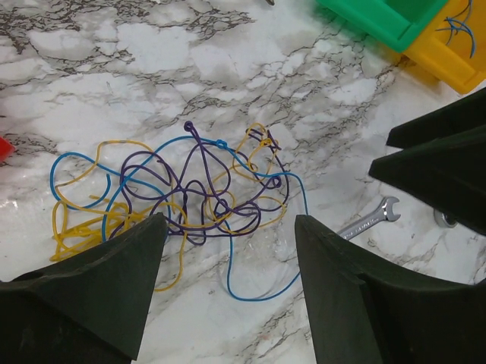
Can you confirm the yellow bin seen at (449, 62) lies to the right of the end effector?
yes

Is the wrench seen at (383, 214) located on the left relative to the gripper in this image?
no

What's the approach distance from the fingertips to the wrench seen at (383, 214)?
Looks like 10.8cm.

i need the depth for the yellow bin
Maybe 33.9cm.

